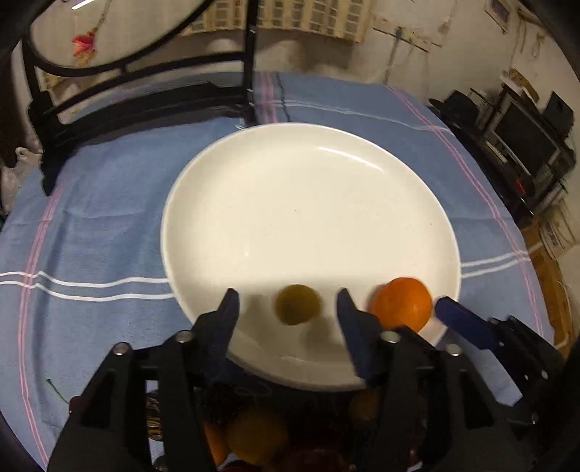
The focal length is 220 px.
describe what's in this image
A white plate sits on a blue striped cloth with black gripper fingers reaching over it, an orange round item at its right edge, and a cluster of round, fruit-like items in the foreground.
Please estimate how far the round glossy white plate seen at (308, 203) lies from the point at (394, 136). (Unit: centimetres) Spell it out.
Twenty-four centimetres.
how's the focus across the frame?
The image is a bit soft overall, with the round items at the bottom looking blurry.
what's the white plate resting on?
The white plate is on a blue striped cloth.
